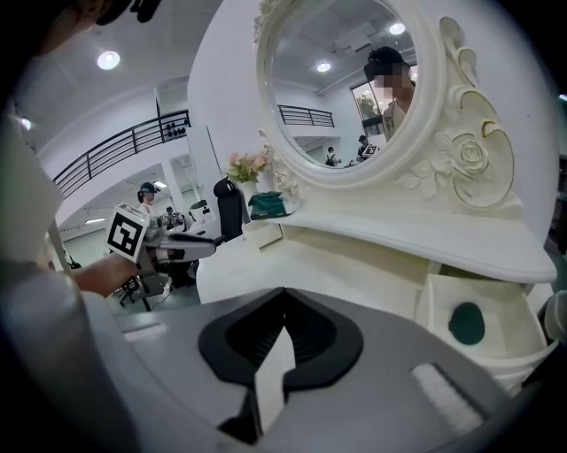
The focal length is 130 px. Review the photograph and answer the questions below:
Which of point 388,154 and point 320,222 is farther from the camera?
point 320,222

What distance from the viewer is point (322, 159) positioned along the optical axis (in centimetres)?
36.3

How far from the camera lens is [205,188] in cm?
138.8

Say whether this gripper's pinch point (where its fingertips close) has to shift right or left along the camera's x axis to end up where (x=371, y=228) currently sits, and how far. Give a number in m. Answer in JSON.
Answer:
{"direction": "right", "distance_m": 0.150}

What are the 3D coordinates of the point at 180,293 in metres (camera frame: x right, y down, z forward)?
(-1.528, 1.016, 1.511)

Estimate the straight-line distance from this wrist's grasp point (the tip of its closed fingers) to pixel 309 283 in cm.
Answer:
16.9

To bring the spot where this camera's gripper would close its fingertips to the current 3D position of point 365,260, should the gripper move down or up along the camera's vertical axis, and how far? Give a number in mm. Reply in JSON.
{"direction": "down", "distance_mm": 26}

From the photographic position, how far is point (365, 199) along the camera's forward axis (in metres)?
0.272

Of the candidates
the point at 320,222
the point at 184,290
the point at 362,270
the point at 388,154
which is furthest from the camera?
the point at 184,290

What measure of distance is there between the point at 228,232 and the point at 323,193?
110.2cm

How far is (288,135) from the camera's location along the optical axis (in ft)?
1.365

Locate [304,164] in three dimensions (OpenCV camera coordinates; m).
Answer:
(0.055, -0.177, 0.377)

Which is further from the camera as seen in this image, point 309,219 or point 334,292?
point 309,219

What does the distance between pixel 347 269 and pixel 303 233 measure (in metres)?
0.236

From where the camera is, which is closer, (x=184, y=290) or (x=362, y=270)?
(x=362, y=270)

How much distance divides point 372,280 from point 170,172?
3717 millimetres

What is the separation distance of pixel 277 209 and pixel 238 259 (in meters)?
0.214

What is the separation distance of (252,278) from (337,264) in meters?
0.209

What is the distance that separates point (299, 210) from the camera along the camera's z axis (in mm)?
430

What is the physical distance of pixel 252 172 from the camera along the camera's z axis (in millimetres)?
507

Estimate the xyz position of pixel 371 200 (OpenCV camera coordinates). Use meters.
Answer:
(0.187, -0.050, 0.261)

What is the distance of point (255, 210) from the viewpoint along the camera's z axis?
444mm

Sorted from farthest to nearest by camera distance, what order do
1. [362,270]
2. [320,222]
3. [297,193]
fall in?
[297,193]
[320,222]
[362,270]

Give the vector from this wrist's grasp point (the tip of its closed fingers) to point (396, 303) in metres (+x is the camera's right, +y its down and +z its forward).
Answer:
(0.172, 0.066, 0.041)

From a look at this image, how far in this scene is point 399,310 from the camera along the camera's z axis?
0.136 meters

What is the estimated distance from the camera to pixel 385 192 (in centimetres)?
22.9
